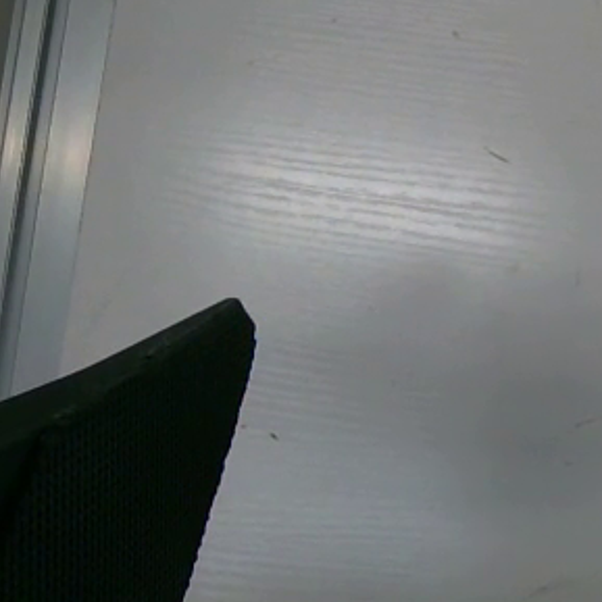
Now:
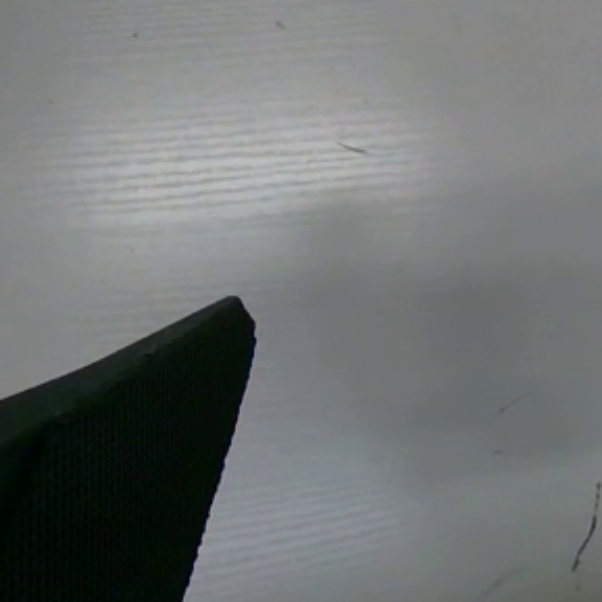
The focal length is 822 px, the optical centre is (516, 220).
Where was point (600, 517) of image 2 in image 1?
out of view
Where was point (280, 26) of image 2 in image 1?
[456, 36]
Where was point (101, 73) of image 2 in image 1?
[297, 48]
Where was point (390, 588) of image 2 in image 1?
[442, 567]
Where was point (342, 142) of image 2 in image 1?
[488, 148]
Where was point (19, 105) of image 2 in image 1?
[226, 61]
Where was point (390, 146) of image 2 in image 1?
[529, 160]
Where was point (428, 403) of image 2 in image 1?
[513, 401]
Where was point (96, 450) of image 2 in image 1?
on the gripper
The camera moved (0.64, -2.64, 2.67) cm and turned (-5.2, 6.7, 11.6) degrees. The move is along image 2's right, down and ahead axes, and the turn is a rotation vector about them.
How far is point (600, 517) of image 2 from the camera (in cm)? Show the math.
Same point in image 1: out of view, so can't triangulate
Depth ≈ 36.5 cm
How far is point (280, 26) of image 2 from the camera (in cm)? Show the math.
Same point in image 1: (456, 36)
Lens distortion: small
Without the rotation = (456, 36) rotated by (5.2, -6.7, -11.6) degrees = (311, -21)
Disparity in y = -21 - 26 = -47 px
Pixels from centre = -21 - 220 = -241 px
Depth = (focal length × move down - pixels from centre × move ahead) / disparity = (822 × (-2.64) - (-241) × 2.67) / (-47) = (-2170.08 - (-643.47)) / (-47) = -1526.61 / (-47) = 32.5 cm
